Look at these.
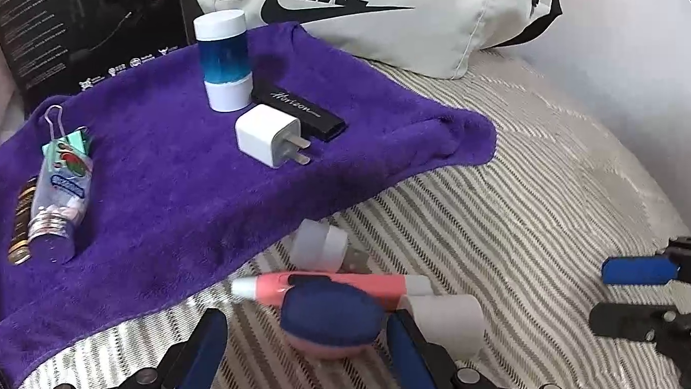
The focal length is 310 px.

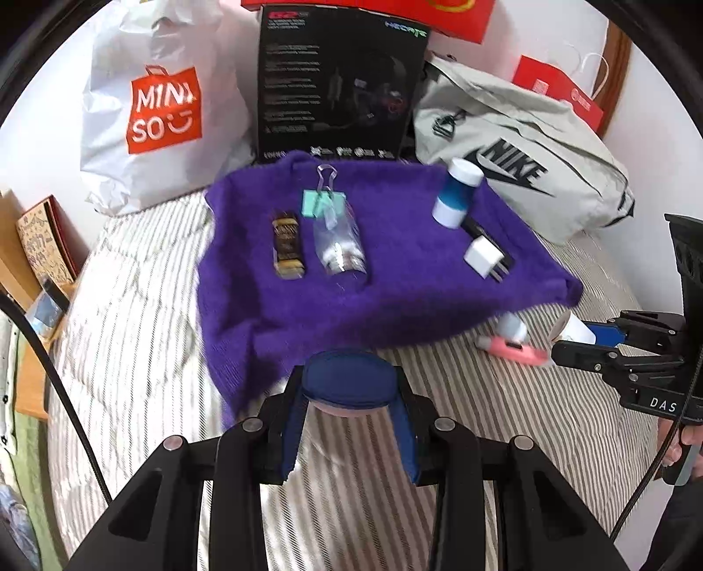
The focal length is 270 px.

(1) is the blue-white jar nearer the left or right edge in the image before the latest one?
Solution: left
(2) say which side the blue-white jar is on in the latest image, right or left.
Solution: right
